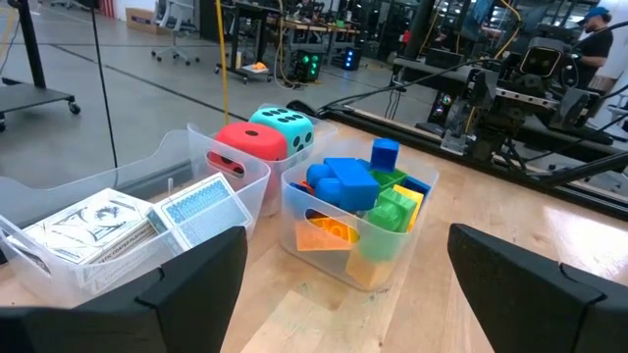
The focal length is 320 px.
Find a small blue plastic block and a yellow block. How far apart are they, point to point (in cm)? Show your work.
Small blue plastic block: at (385, 152), depth ~ 36.9 cm
Yellow block: at (410, 194), depth ~ 33.8 cm
Offset across the image ~ 5.2 cm
Depth offset = 36.9 - 33.8 = 3.1 cm
Straight-line distance = sqrt(offset across the image**2 + depth offset**2) = sqrt(5.2**2 + 3.1**2) = 6.1 cm
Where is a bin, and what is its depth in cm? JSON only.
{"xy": [66, 283], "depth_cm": 21.5}
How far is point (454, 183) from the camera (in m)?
0.601
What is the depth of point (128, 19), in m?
5.271
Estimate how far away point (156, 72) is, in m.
3.879
